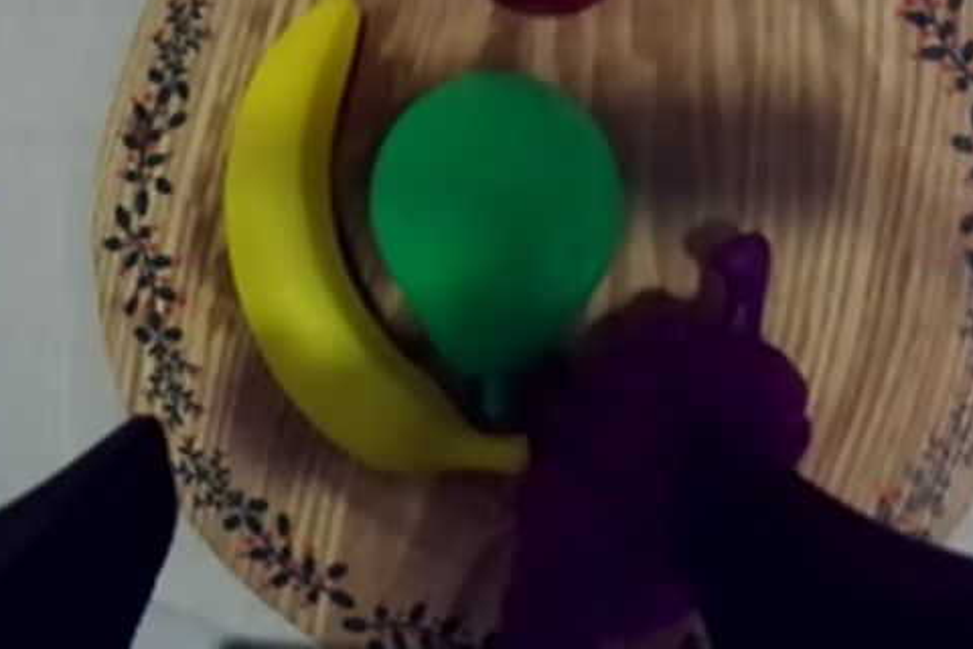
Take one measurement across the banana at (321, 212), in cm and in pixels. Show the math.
Actual size ≈ 12.8 cm
Edges: (263, 60), (420, 469)
Size in pixels = √((420 − 263)² + (469 − 60)²) = 438 px
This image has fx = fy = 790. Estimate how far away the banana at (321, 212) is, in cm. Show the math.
Depth = focal length × actual size ÷ size in pixels = 790 × 12.8 ÷ 438 = 23.1 cm
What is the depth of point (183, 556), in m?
0.264
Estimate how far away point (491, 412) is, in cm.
22.5
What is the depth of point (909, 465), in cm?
19.7
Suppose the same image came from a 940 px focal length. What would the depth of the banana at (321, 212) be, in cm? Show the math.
Depth = focal length × actual size ÷ size in pixels = 940 × 12.8 ÷ 438 = 27.5 cm
